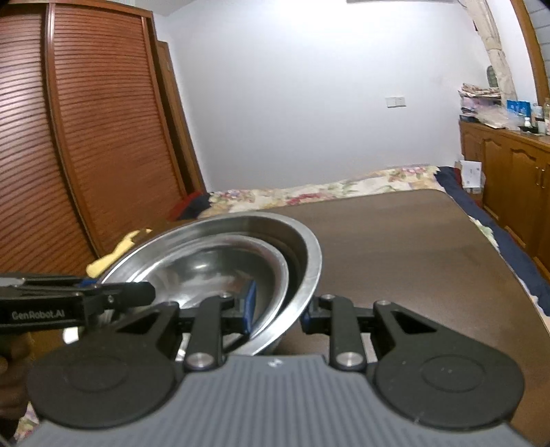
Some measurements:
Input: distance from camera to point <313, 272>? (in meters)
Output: 0.124 m
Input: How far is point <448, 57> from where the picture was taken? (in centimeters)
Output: 142.4 cm
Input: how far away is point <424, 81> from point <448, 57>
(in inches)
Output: 14.4 in
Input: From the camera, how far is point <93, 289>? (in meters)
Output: 0.131 m
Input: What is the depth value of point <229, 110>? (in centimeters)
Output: 214.0 cm
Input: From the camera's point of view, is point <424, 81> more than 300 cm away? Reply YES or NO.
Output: NO
